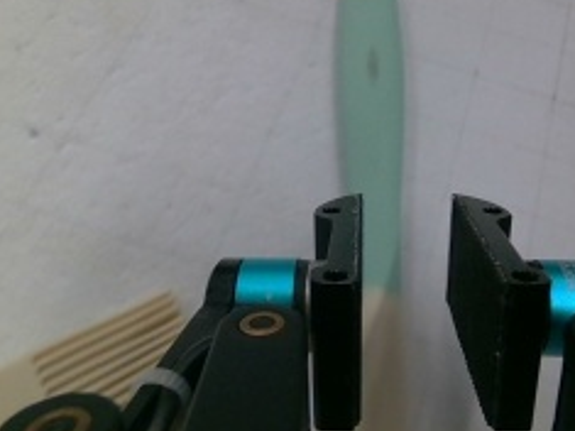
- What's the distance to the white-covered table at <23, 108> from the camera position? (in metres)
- I'd say 0.147 metres.
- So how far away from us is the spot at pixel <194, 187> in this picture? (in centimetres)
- Roughly 13.7 centimetres from the viewpoint.
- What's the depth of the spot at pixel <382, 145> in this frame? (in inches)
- The camera is 5.5 inches from the spot at pixel <382, 145>.
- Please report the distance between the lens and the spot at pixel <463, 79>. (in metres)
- 0.149 metres, roughly.
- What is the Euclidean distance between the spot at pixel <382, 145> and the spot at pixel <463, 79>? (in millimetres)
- The distance is about 35 millimetres.
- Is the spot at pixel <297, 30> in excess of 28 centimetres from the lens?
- No.
